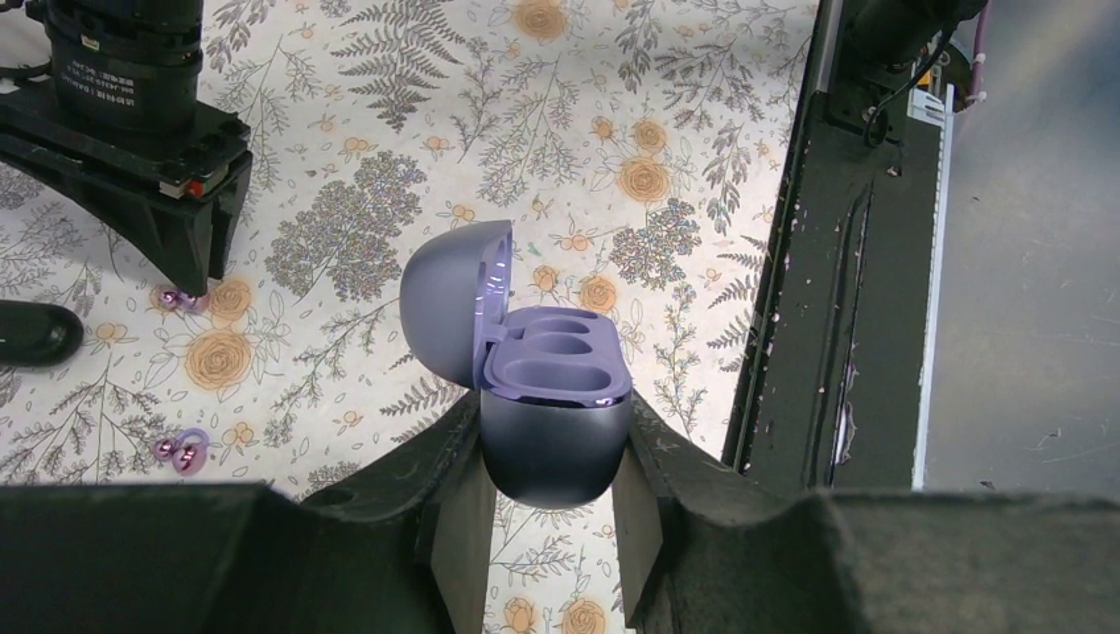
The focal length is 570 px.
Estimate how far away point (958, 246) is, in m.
0.466
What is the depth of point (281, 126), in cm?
41.8
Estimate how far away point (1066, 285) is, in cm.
46.9
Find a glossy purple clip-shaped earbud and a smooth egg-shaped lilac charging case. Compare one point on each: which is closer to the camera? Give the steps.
Glossy purple clip-shaped earbud: pixel (180, 449), depth: about 34.1 cm
Smooth egg-shaped lilac charging case: pixel (534, 355), depth: about 10.8 cm
Comparison: 10.8 < 34.1
Closer to the camera: smooth egg-shaped lilac charging case
